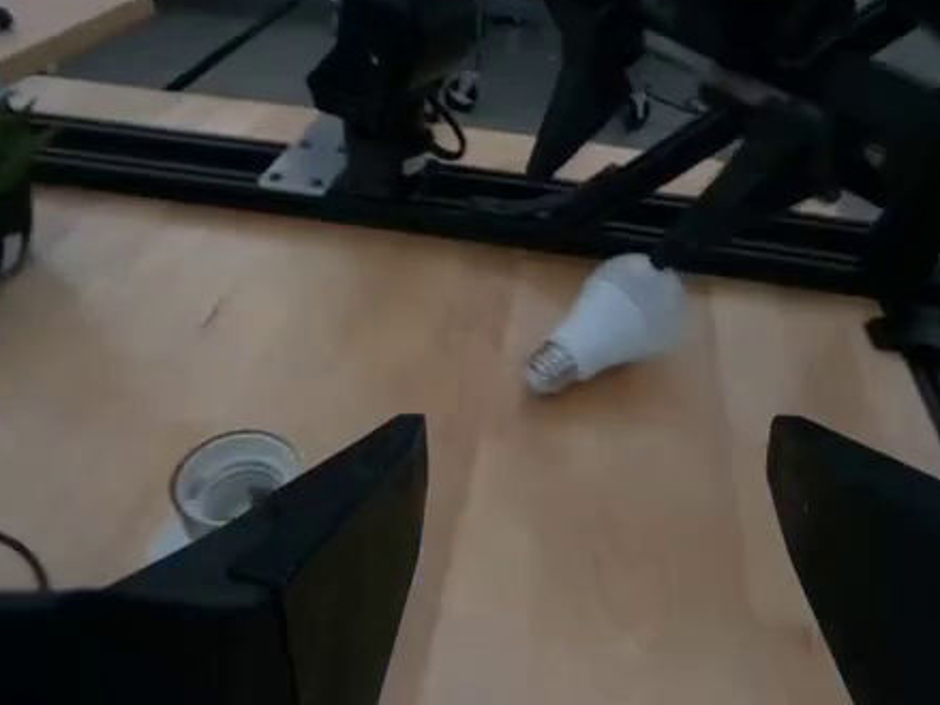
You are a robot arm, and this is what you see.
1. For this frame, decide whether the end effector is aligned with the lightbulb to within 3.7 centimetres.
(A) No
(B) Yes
(A)
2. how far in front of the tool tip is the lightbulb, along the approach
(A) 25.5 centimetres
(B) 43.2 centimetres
(A)
